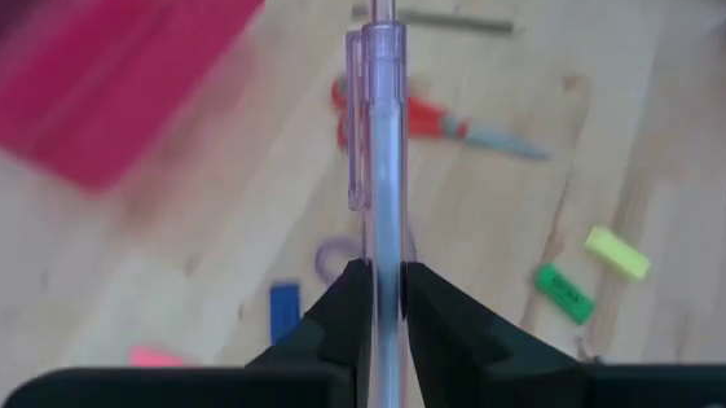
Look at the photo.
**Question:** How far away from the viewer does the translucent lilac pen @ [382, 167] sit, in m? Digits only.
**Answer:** 0.096

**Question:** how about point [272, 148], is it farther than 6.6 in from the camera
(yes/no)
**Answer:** yes

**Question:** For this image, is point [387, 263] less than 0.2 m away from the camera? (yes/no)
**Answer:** yes

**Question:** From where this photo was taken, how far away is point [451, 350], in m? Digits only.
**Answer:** 0.070

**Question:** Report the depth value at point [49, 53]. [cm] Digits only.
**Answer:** 31.7

